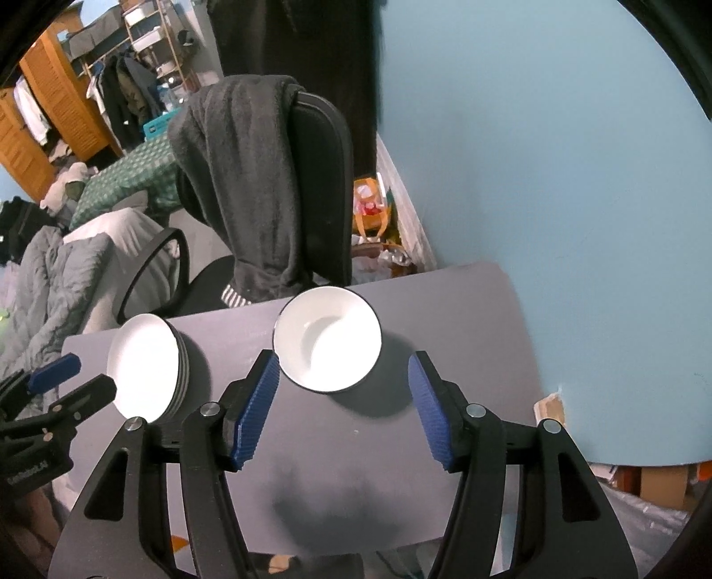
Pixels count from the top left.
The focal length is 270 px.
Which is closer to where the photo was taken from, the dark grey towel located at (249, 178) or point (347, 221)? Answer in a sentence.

Between the dark grey towel located at (249, 178) and point (347, 221), the one more in the foreground is point (347, 221).

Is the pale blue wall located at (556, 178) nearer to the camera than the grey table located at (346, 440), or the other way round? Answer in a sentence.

In this photo, of the grey table located at (346, 440) and the pale blue wall located at (556, 178), the one closer to the camera is the pale blue wall.

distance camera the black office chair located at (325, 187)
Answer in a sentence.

From where the picture was taken, the black office chair located at (325, 187) is about 362 millimetres away.

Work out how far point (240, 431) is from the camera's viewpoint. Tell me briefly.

The depth of point (240, 431) is 69 millimetres.

